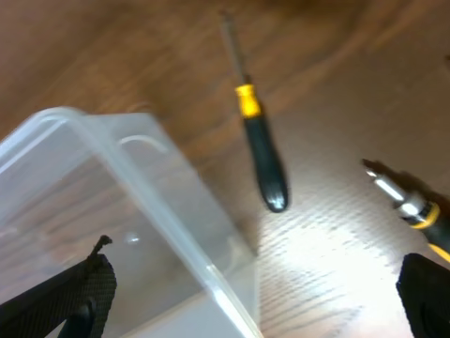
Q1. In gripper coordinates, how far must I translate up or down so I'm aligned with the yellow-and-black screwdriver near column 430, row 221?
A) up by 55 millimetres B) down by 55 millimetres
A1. B

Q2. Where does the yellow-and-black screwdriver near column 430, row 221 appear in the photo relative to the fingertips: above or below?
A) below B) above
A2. B

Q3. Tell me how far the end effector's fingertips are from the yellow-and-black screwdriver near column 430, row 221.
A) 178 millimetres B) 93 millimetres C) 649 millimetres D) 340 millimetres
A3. A

